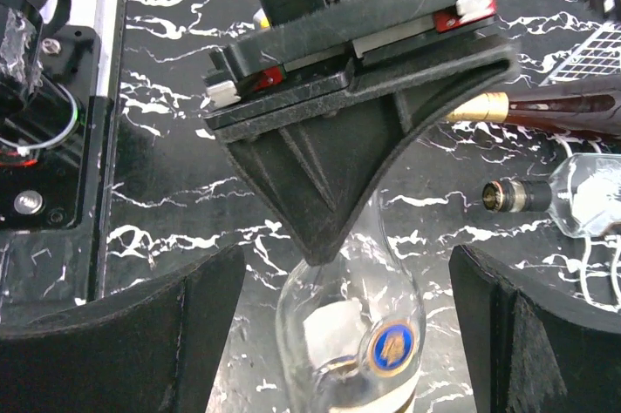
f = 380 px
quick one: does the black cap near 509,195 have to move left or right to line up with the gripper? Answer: left
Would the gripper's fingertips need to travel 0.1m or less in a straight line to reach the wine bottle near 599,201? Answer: No.
